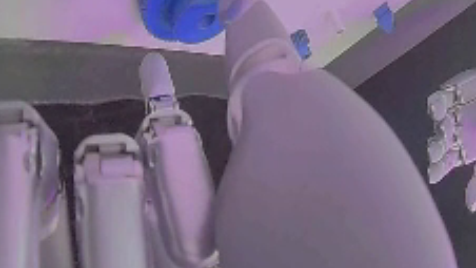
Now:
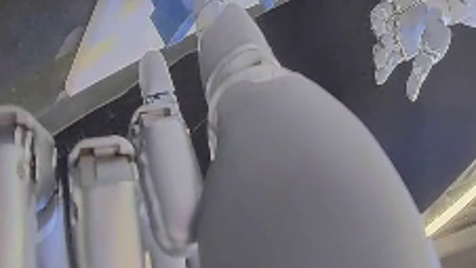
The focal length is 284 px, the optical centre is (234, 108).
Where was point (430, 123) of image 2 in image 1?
[466, 264]
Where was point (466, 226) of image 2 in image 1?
out of view
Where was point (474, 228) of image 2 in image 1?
out of view
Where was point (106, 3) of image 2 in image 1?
out of view
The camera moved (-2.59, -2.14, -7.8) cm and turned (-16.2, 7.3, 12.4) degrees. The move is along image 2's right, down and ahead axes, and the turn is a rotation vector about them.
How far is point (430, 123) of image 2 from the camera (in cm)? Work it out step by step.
In image 1: (466, 264)
Lens distortion: too large to triangulate
Depth by eye ~ 116.4 cm
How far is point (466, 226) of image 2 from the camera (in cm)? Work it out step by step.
In image 1: out of view, so can't triangulate
Depth by eye ~ 241.2 cm
